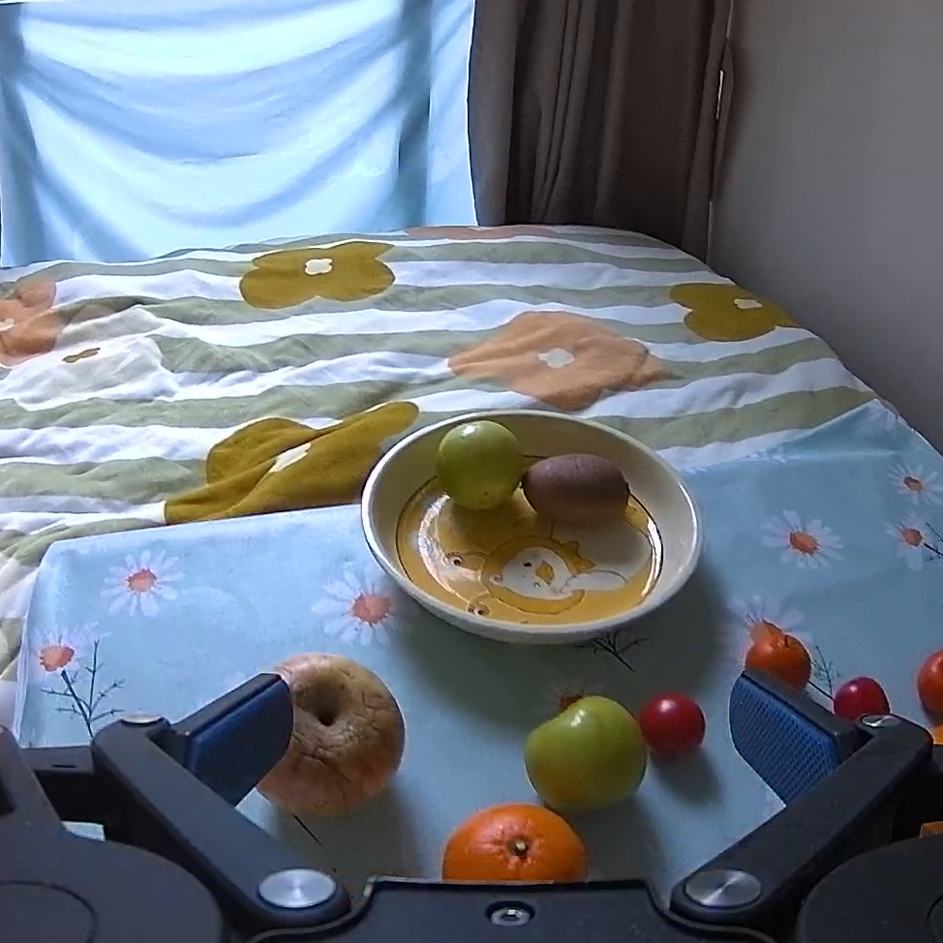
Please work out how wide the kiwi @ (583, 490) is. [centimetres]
Around 4.5 centimetres.

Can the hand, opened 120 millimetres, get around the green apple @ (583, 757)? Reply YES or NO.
YES.

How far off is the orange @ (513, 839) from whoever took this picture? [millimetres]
Around 261 millimetres.

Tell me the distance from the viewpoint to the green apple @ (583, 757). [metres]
Around 0.294 metres.

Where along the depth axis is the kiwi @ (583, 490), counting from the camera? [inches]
Around 17.5 inches.

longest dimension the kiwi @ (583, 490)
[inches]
Around 2.6 inches.

